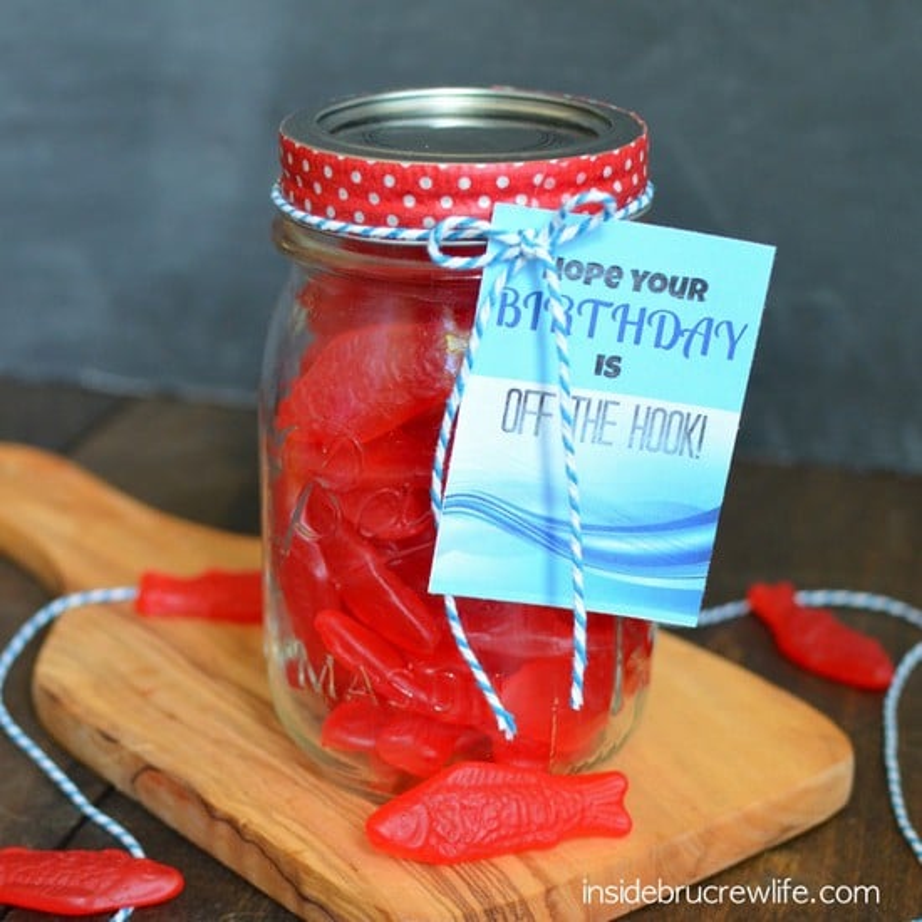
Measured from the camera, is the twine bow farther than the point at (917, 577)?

Nope

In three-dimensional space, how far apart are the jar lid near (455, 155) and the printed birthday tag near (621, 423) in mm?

Approximately 60 mm.

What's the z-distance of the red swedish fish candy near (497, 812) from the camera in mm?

Maybe 467 mm.

